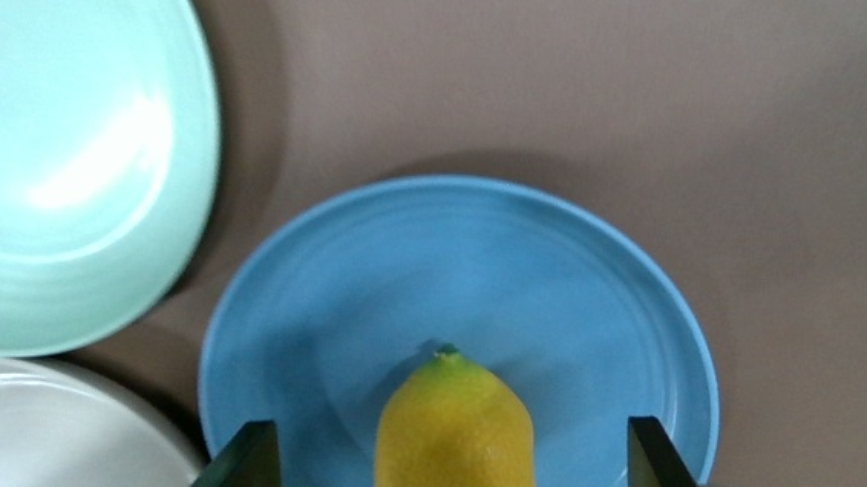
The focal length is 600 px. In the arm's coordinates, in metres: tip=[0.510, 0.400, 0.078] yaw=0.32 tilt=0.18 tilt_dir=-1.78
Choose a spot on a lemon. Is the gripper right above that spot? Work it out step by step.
Lemon: pixel (454, 454)
Spot straight below the gripper: (480, 316)
Gap right in the image: about -0.003 m
Gap up in the image: about -0.025 m
Image right, in the arm's axes = (cos(yaw), sin(yaw)) = (cos(0.32), sin(0.32)) = (0.949, 0.315)
Image up, in the arm's axes = (-sin(yaw), cos(yaw)) = (-0.315, 0.949)
Move = gap right * image right + gap up * image up = -0.003 * (0.949, 0.315) + (-0.025) * (-0.315, 0.949) = (0.005, -0.025) m
Goal = tip + move = (0.510, 0.400) + (0.005, -0.025) = (0.515, 0.375) m
Distance to move = sqrt(0.005^2 + (-0.025)^2) = 0.025 m
Lined up (within 0.02 m)? 0.025 >= 0.02, so no
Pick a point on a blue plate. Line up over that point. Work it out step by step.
Blue plate: pixel (406, 265)
Spot straight below the gripper: (480, 316)
Gap right in the image: about -0.027 m
Gap up in the image: about 0.021 m
Image right, in the arm's axes = (cos(yaw), sin(yaw)) = (cos(0.32), sin(0.32)) = (0.949, 0.315)
Image up, in the arm's axes = (-sin(yaw), cos(yaw)) = (-0.315, 0.949)
Move = gap right * image right + gap up * image up = -0.027 * (0.949, 0.315) + 0.021 * (-0.315, 0.949) = (-0.032, 0.011) m
Goal = tip + move = (0.510, 0.400) + (-0.032, 0.011) = (0.478, 0.411) m
Distance to move = sqrt((-0.032)^2 + 0.011^2) = 0.034 m
Lined up already (within 0.02 m)? 0.034 >= 0.02, so no
